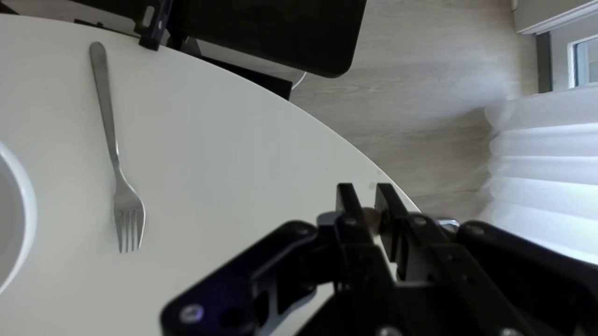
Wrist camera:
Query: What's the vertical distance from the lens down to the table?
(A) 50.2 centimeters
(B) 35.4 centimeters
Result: (B) 35.4 centimeters
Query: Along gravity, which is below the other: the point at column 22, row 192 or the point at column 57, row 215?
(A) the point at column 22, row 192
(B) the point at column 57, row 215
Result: (B) the point at column 57, row 215
